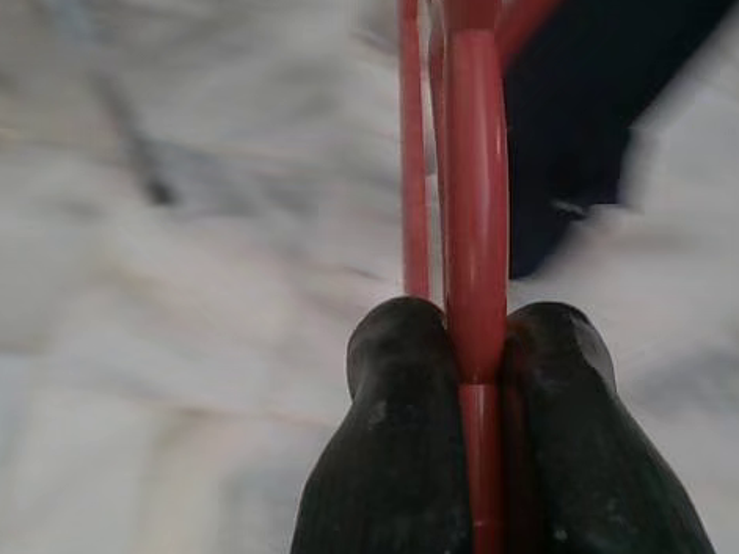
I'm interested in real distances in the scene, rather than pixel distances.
d(the spot at (x=243, y=280), the spot at (x=549, y=413)) - 30.9 in
distance from camera to the spot at (x=278, y=488) - 28.3 in
closer to camera (the spot at (x=96, y=311) vs the red bar seen at (x=473, y=211)) - The red bar seen at (x=473, y=211)
